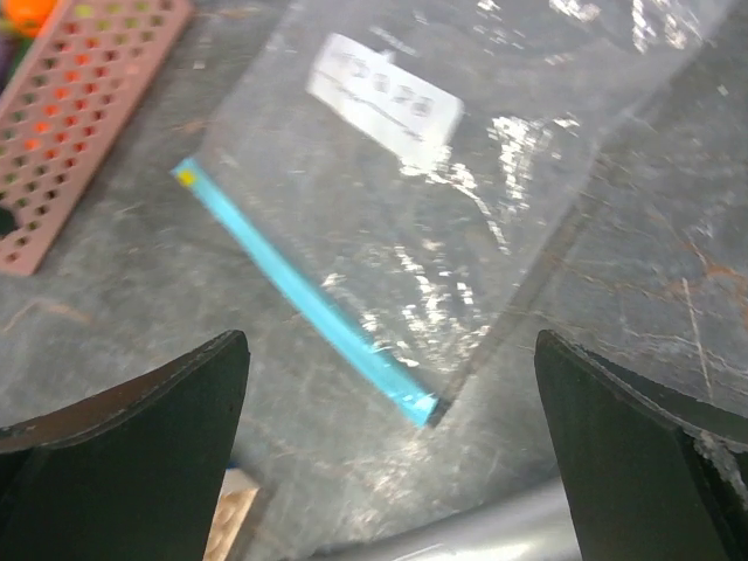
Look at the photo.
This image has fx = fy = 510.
For alignment with the grey tube at pixel x=517, y=528, would you move the gripper left or right? Reply in plain English.
Should be right.
